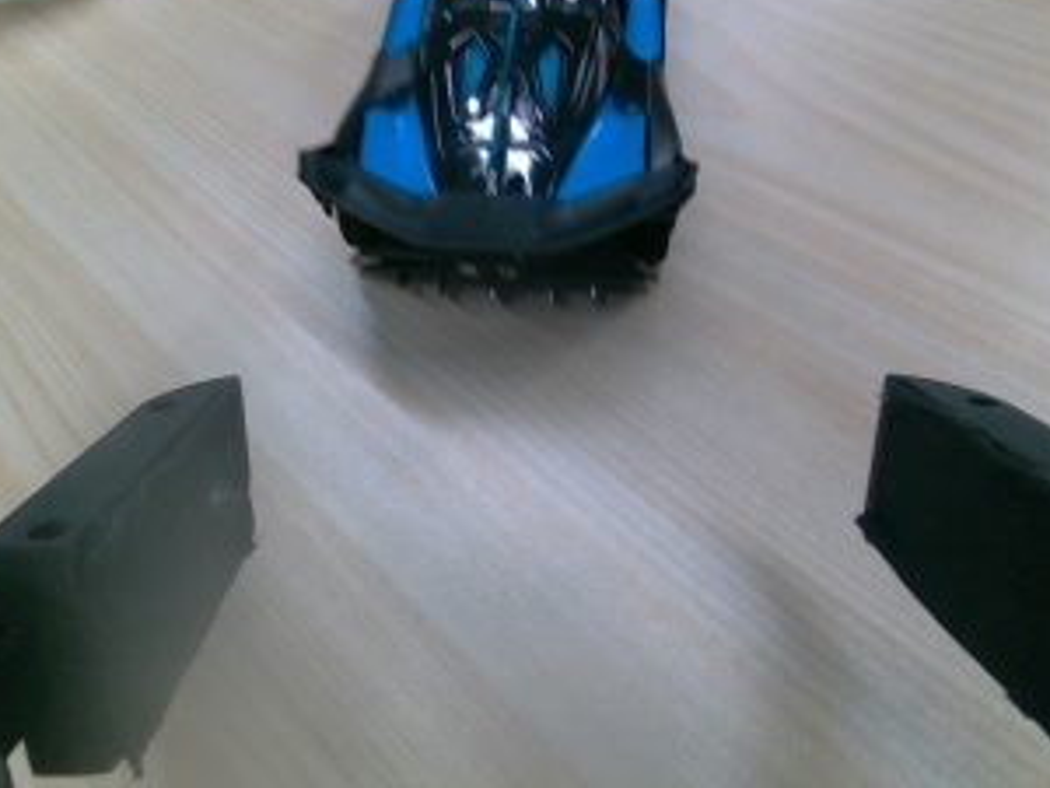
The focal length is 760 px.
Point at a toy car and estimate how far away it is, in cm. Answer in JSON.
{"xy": [502, 173], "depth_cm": 13.5}
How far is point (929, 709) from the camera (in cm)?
10.8
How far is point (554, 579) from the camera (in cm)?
12.2
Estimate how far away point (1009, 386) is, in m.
0.14
